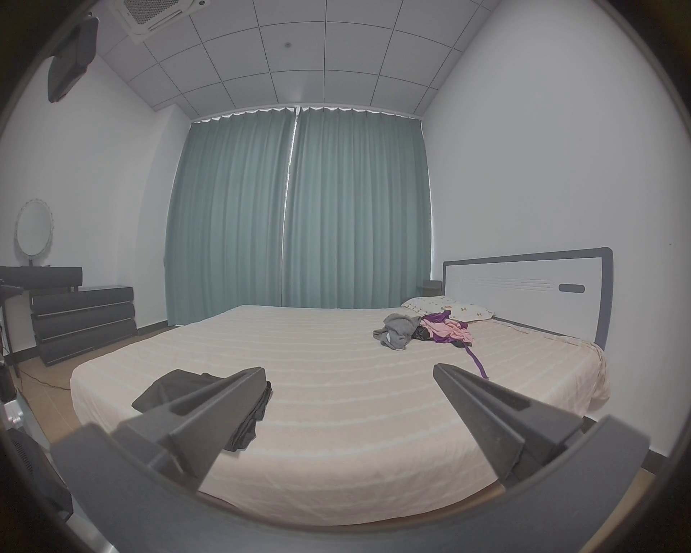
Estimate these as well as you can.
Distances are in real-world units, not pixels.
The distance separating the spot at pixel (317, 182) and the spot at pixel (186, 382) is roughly 2.07 meters.
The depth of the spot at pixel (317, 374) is 0.54 meters.
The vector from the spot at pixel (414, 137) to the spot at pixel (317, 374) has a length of 2.79 meters.
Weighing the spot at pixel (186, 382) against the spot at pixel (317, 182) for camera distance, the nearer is the spot at pixel (186, 382).
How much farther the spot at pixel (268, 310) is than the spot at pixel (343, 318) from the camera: 0.24 meters.
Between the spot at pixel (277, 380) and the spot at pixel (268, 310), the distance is 1.14 meters.
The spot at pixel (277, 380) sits 0.48 meters from the camera.
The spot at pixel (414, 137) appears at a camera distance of 2.03 meters.
